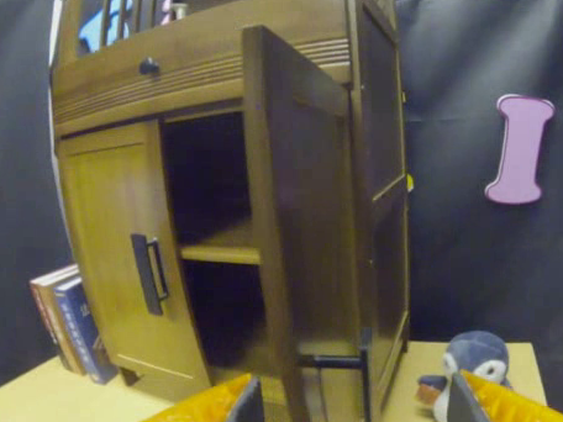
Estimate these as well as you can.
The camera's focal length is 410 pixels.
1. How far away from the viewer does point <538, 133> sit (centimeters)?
77.9 cm.
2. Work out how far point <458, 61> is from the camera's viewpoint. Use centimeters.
82.2 cm.
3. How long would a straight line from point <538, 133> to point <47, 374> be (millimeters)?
1368 mm.
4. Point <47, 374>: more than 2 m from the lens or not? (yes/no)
No.
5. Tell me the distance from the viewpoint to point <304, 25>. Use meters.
0.417 m.
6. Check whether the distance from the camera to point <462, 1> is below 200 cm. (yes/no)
Yes.
